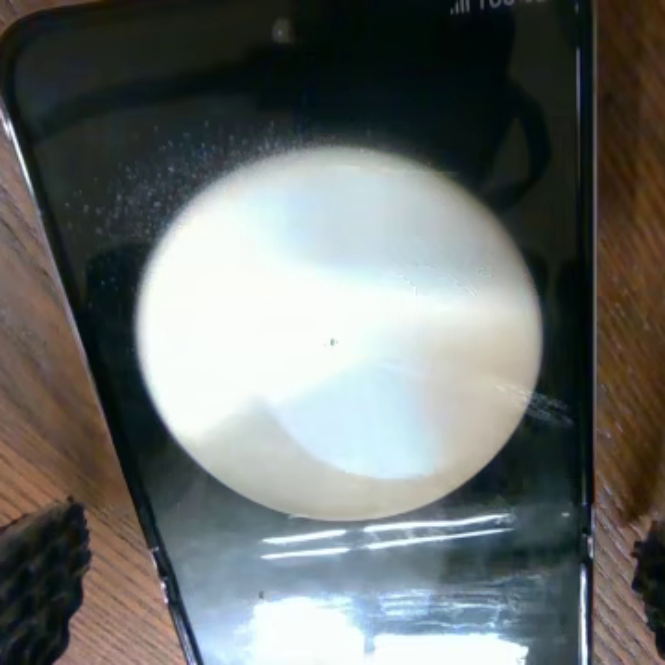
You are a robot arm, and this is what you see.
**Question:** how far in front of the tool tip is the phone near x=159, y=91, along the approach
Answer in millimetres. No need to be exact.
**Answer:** 14 mm.

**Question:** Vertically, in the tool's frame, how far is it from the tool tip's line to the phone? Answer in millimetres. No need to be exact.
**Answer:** Up 66 mm.

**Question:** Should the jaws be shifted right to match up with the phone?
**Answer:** Nope.

